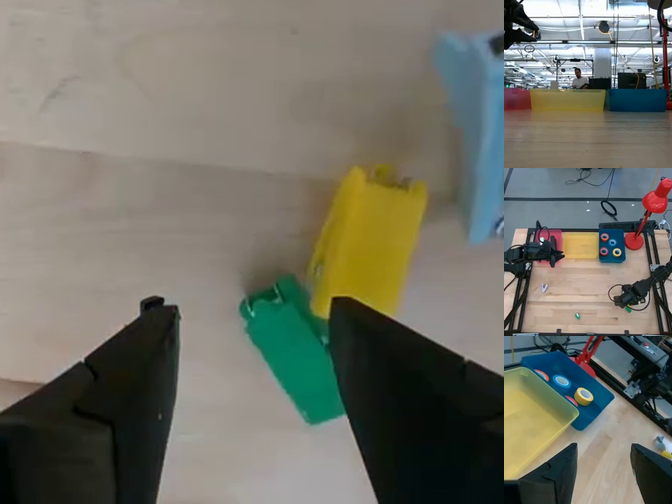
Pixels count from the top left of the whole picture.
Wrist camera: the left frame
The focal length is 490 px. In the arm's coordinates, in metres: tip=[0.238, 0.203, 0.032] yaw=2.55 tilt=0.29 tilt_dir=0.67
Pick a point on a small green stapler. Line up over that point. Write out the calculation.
Small green stapler: pixel (295, 343)
Going straight down, the gripper lands at: (254, 231)
Gap right in the image ≈ 0.012 m
Gap up in the image ≈ -0.021 m
Image right, in the arm's axes = (cos(yaw), sin(yaw)) = (cos(2.55), sin(2.55)) = (-0.830, 0.558)
Image up, in the arm's axes = (-sin(yaw), cos(yaw)) = (-0.558, -0.830)
Move = gap right × image right + gap up × image up = 0.012 × (-0.830, 0.558) + (-0.021) × (-0.558, -0.830) = (0.002, 0.024) m
Goal = tip + move = (0.238, 0.203) + (0.002, 0.024) = (0.240, 0.227) m
Length of the move = √(0.002² + 0.024²) = 0.024 m
Already lined up (within 0.02 m)? 0.024 ≥ 0.02, so no
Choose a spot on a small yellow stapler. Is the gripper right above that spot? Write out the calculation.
Small yellow stapler: pixel (368, 243)
Going straight down, the gripper lands at: (254, 231)
Gap right in the image ≈ 0.026 m
Gap up in the image ≈ 0.010 m, after correcting for the viewing angle (in raw pixels, the point is below the landing spot)
Image right, in the arm's axes = (cos(yaw), sin(yaw)) = (cos(2.55), sin(2.55)) = (-0.830, 0.558)
Image up, in the arm's axes = (-sin(yaw), cos(yaw)) = (-0.558, -0.830)
Move = gap right × image right + gap up × image up = 0.026 × (-0.830, 0.558) + 0.010 × (-0.558, -0.830) = (-0.027, 0.006) m
Goal = tip + move = (0.238, 0.203) + (-0.027, 0.006) = (0.211, 0.209) m
Length of the move = √((-0.027)² + 0.006²) = 0.028 m
Lined up (within 0.02 m)? 0.028 ≥ 0.02, so no
